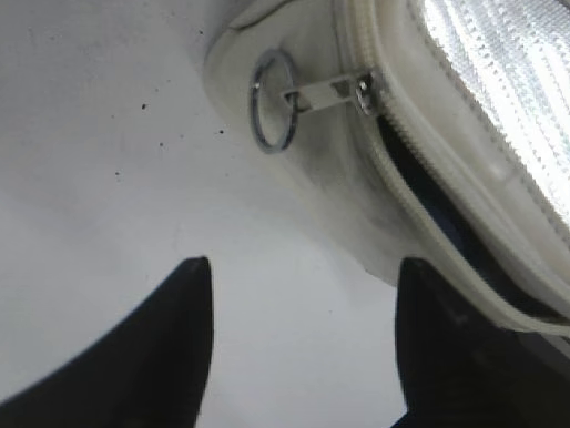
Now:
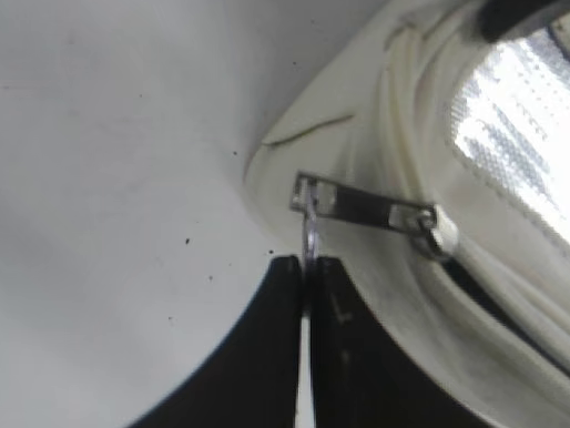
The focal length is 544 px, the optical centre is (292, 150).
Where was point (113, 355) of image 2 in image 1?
[55, 202]
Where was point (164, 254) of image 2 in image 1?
[118, 117]
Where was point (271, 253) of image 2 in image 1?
[221, 133]
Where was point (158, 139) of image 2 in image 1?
[125, 1]
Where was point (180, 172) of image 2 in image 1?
[144, 40]
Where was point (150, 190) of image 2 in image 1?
[111, 51]
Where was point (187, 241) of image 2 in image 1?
[144, 106]
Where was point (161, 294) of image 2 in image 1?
[110, 154]
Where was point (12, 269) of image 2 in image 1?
out of view
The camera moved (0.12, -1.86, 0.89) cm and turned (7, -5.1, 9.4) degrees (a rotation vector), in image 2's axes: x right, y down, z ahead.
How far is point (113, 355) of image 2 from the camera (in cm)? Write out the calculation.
In image 1: (55, 202)
Lens distortion: small
With the camera's turn undone = (55, 202) rotated by (-7, 5.1, -9.4) degrees = (123, 301)
Parallax in y = 301 − 355 = -54 px
Pixels from centre = 301 − 150 = 151 px
Depth = (focal length × move down − pixels from centre × move ahead) / parallax = (544 × (-1.86) − 151 × 0.89) / (-54) = (-1011.84 − 134.39) / (-54) = -1146.23 / (-54) = 21.2 cm
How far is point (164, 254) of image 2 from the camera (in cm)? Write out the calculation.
In image 1: (118, 117)
Lens distortion: small
With the camera's turn undone = (118, 117) rotated by (-7, 5.1, -9.4) degrees = (172, 208)
Parallax in y = 208 − 254 = -46 px
Pixels from centre = 208 − 150 = 58 px
Depth = (focal length × move down − pixels from centre × move ahead) / parallax = (544 × (-1.86) − 58 × 0.89) / (-46) = (-1011.84 − 51.62) / (-46) = -1063.46 / (-46) = 23.1 cm
